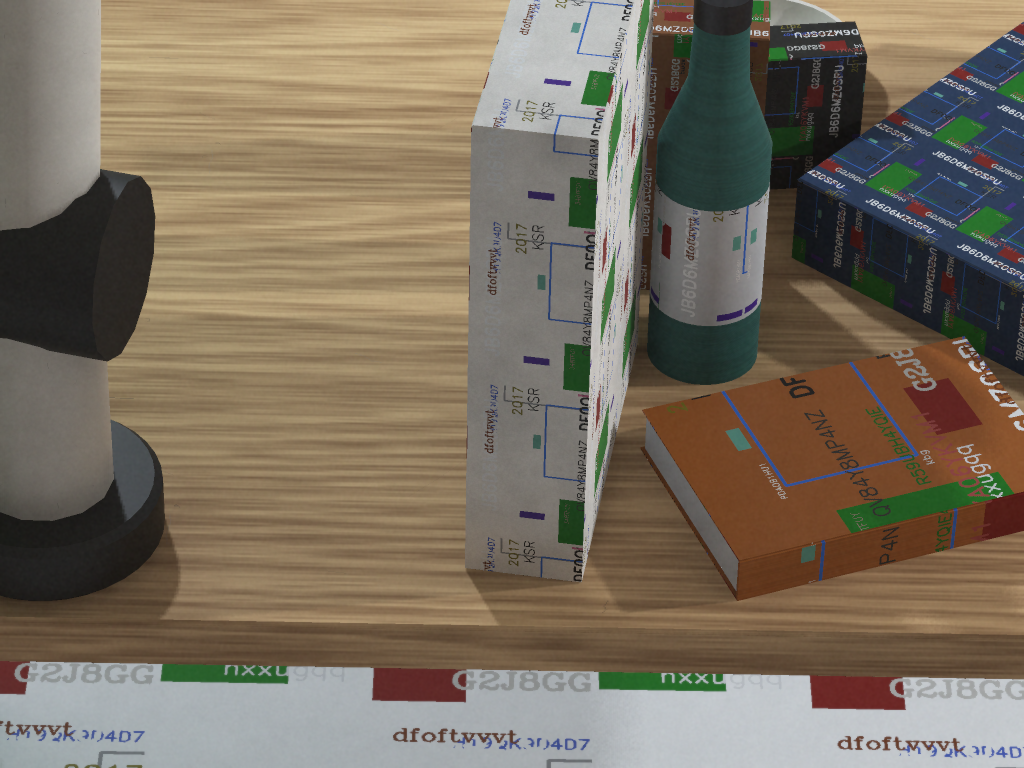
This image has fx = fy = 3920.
Query: What is the depth value of the box located at x=553, y=276? Give it in m. Answer in a sentence.
Result: I'd estimate 1.86m.
Query: In three-dimensional space, how far apart are the bottle located at x=710, y=208 and the box located at x=553, y=276? Give it in m. Tell me briefly.
Result: About 0.20m.
Query: How far does the camera sit from the bottle located at x=710, y=208? Give it in m. Answer in a sentence.
Result: That's 2.03m.
Query: Pixel x=96, y=383: more than 1.3m from the lens or not?
Result: Yes
Query: how far apart pixel x=96, y=383 and the book located at x=844, y=466
Give it in m. Tell me briefly.
Result: Around 0.39m, point to point.
Query: pixel x=122, y=226 or pixel x=756, y=754 nearer to camera
Tell me briefly.
Result: Should be pixel x=122, y=226.
Query: how far is pixel x=651, y=282 from pixel x=756, y=754 in real life
Give it in m. Tell me briefly.
Result: roughly 0.90m
Query: Quick check: how far is pixel x=585, y=472 from pixel x=122, y=226? Give it in m. Tell me briefly.
Result: approx 0.26m
